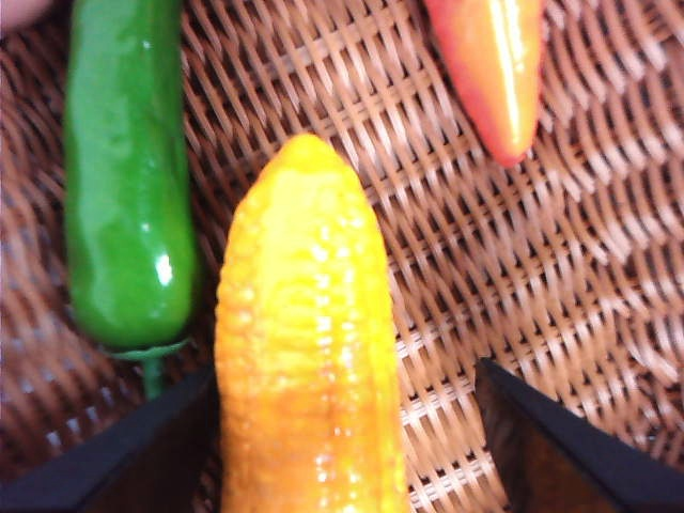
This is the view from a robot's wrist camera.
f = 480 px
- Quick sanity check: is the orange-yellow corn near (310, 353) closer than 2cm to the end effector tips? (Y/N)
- N.
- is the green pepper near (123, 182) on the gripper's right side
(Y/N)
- N.
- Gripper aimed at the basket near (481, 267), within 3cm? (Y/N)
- N.
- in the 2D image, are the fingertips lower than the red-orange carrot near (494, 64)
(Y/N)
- Y.
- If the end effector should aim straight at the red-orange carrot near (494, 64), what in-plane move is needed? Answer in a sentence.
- To line the gripper up with the red-orange carrot near (494, 64), it should move 3.6cm to the right and 7.3cm up.
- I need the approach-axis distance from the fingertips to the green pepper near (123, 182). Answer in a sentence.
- Along the gripper's pointing direction, the green pepper near (123, 182) lies ahead of the fingertips by 0.7cm.
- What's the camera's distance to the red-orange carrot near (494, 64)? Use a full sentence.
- The distance between the camera and the red-orange carrot near (494, 64) comes out to 12.4cm.
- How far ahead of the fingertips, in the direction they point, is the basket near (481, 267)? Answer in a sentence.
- The gripper's remaining advance to be level with the basket near (481, 267) is 3.1cm.
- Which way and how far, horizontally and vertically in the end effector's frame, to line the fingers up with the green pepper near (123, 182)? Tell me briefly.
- Go 5.3cm to the left and 4.8cm up.
